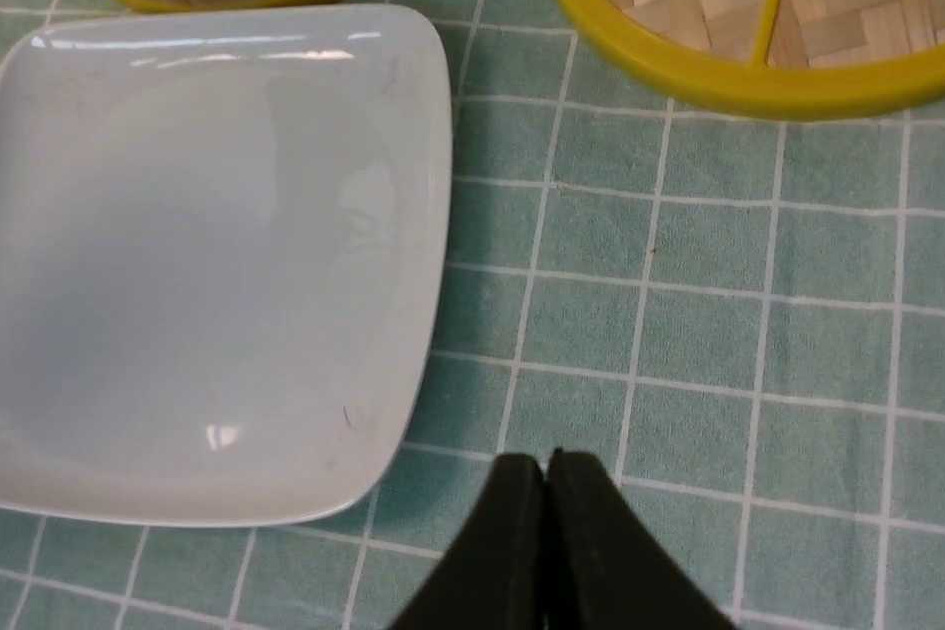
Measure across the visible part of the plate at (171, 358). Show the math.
Actual size: about 23.7 cm
Edges: (147, 523), (208, 14)
Apparent size = sqrt((208 - 147)^2 + (523 - 14)^2) = 513 px
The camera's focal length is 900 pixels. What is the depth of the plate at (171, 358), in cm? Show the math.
Depth = focal length * actual size / apparent size = 900 * 23.7 / 513 = 41.6 cm
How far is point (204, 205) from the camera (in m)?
0.42
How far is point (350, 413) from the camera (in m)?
0.37
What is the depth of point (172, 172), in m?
0.43
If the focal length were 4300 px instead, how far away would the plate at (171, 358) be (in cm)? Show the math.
Depth = focal length * actual size / apparent size = 4300 * 23.7 / 513 = 198.7 cm
